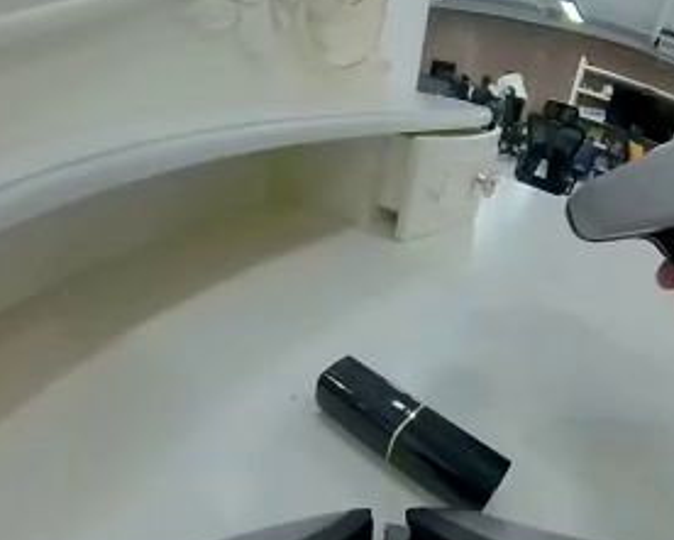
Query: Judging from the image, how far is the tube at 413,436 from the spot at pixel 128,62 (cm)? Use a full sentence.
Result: The tube at 413,436 and the spot at pixel 128,62 sit about 24.9 cm from each other.
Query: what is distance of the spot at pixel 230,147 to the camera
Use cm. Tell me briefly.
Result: The spot at pixel 230,147 sits 14.9 cm from the camera.
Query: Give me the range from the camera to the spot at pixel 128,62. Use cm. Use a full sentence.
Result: Along the camera's viewing axis, the spot at pixel 128,62 is 19.9 cm out.
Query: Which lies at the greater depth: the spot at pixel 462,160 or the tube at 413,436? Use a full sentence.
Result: Comparing how far the spot at pixel 462,160 and the tube at 413,436 are from the camera, the farther is the spot at pixel 462,160.
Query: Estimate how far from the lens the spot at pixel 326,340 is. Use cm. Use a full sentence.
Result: The camera sees the spot at pixel 326,340 at a depth of 17.9 cm.
